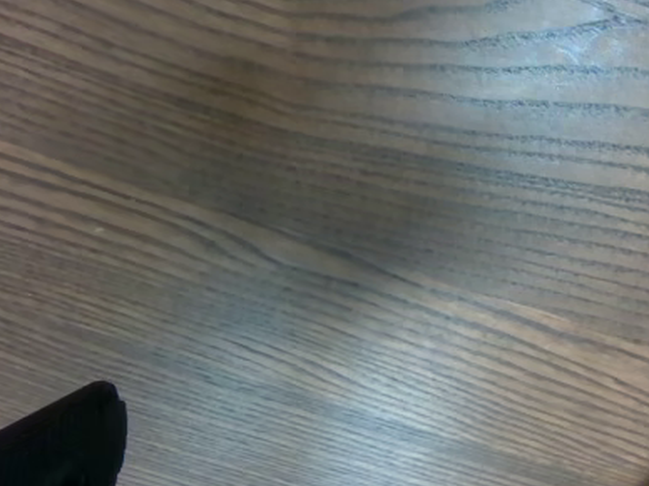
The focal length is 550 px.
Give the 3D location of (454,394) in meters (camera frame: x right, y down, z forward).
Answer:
(0.059, 0.068, 0.241)

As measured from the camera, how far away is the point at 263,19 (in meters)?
0.201

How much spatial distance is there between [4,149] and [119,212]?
0.163ft

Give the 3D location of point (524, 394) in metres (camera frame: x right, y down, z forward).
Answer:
(0.090, 0.069, 0.236)

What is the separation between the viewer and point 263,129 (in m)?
0.214

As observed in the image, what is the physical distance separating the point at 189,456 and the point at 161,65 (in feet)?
0.582

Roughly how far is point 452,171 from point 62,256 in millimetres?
166

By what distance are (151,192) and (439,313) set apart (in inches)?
5.03

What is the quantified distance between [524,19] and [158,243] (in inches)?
6.67

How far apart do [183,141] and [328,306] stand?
0.291 ft

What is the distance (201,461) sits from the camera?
0.889 ft

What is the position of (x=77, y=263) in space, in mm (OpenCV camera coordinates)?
(-102, 8, 245)

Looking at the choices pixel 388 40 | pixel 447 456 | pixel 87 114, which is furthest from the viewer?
pixel 447 456

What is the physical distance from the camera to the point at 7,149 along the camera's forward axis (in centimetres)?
23.2

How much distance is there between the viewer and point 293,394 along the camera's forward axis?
25.2 centimetres

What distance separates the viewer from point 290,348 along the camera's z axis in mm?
244

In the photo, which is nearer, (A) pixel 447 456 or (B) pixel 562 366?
(B) pixel 562 366

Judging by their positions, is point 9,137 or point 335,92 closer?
point 335,92

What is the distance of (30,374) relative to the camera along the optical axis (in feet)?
0.875

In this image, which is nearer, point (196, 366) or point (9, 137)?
point (9, 137)

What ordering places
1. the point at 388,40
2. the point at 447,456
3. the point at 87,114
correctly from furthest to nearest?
the point at 447,456, the point at 87,114, the point at 388,40

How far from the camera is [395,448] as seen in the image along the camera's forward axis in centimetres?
25.4

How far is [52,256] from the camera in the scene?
0.805ft
